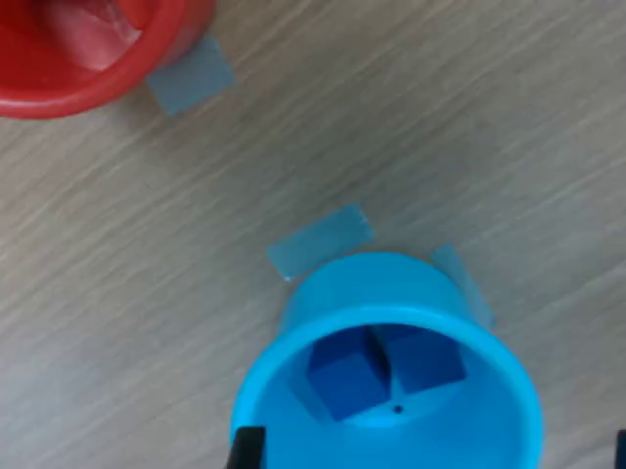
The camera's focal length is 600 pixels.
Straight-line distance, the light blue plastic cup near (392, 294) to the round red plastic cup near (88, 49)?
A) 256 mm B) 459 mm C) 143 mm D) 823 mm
C
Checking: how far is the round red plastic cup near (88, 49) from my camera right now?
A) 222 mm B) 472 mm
A
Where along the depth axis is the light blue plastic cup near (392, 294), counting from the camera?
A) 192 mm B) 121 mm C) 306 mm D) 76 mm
A
